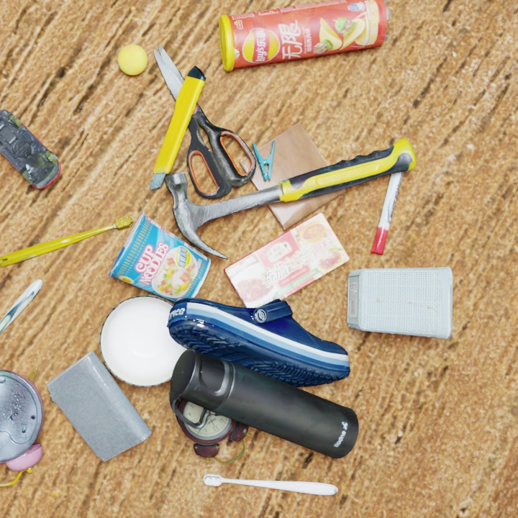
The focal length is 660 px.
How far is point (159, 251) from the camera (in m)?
0.810
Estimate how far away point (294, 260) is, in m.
0.875
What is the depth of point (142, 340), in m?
0.832
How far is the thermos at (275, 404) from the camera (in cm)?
82.2
